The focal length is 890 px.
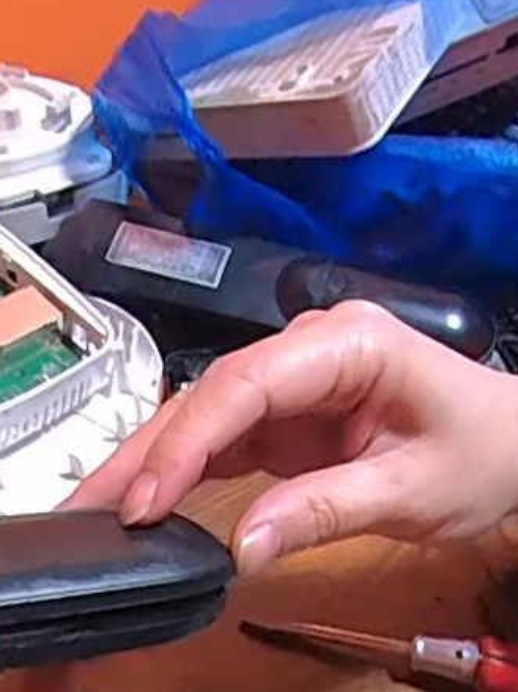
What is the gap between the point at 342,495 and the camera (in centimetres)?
21.2

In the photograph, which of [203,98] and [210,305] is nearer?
[210,305]

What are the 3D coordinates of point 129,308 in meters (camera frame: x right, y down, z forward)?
(-0.058, -0.017, 0.398)

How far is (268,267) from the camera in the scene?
0.412 meters

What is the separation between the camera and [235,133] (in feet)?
1.512

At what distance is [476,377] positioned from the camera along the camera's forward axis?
0.788 ft

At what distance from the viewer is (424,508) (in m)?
0.217

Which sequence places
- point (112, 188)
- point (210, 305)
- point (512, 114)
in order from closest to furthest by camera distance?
1. point (210, 305)
2. point (112, 188)
3. point (512, 114)

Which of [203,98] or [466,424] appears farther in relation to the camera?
[203,98]

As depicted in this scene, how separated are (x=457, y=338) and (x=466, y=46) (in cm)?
16.5

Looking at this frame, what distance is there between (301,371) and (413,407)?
3.5 cm

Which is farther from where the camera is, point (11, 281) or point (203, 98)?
point (203, 98)

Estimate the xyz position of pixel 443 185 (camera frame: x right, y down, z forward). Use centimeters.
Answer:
(8.8, -7.6, 43.4)

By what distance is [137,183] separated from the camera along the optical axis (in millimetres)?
503

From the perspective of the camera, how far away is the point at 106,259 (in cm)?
40.5

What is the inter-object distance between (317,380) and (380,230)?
0.263m

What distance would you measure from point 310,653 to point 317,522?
106 millimetres

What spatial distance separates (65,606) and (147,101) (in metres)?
0.291

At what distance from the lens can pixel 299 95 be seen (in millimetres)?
427

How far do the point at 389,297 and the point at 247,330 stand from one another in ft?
0.216

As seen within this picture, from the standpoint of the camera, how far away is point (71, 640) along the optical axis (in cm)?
16.7

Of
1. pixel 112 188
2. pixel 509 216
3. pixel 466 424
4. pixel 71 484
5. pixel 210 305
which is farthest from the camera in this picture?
pixel 112 188

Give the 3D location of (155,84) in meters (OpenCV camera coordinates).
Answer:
(-0.047, -0.117, 0.413)
